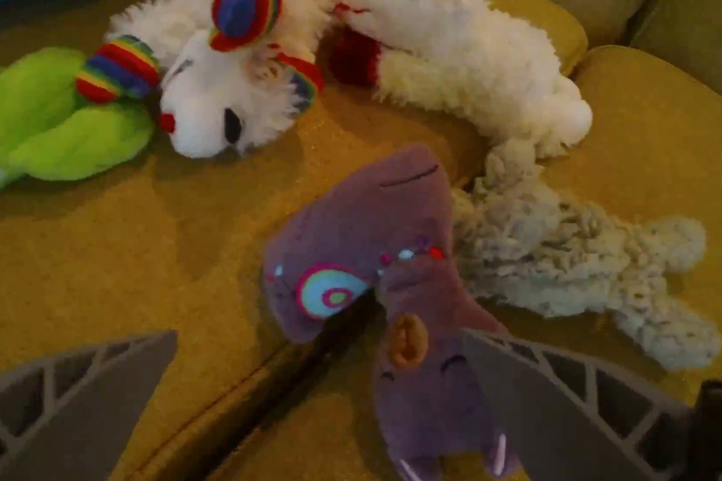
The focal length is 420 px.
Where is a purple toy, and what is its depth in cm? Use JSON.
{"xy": [373, 252], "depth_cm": 13.7}
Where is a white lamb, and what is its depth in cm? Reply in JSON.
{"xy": [451, 55], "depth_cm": 20.9}
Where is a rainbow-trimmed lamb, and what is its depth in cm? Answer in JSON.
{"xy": [217, 96], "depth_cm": 16.3}
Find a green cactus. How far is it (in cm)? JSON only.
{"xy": [13, 138], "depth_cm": 15.0}
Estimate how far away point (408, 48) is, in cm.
21.1
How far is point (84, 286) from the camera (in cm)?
15.6
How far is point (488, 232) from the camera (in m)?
0.148
